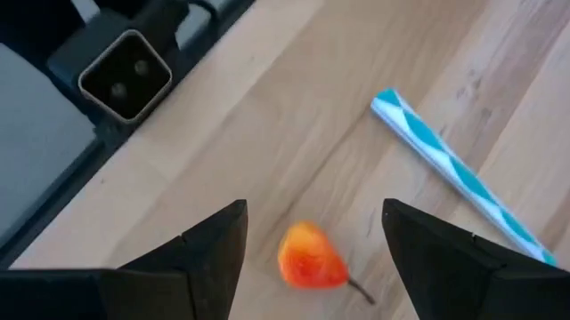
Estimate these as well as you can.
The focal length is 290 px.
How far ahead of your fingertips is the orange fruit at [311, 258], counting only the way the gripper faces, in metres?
0.010
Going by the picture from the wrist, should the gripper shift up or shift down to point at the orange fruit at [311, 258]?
down
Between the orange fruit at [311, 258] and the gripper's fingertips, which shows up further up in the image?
the gripper's fingertips
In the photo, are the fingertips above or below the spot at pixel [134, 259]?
above
